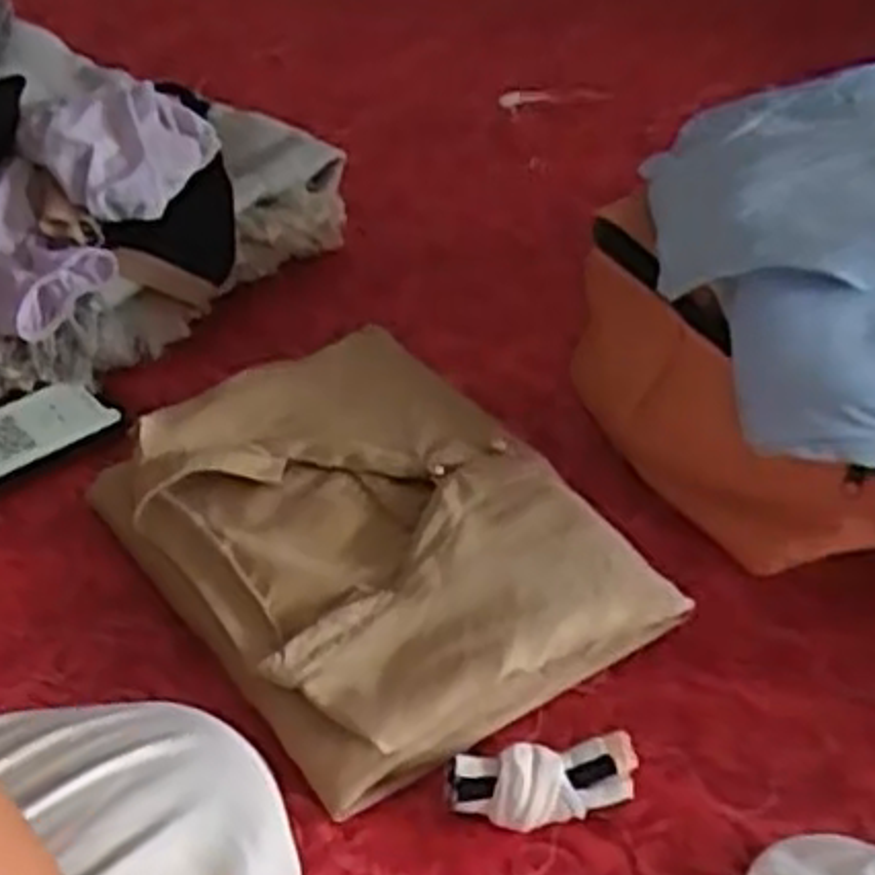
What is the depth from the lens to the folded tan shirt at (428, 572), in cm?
74.5
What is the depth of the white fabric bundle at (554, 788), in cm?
63.8
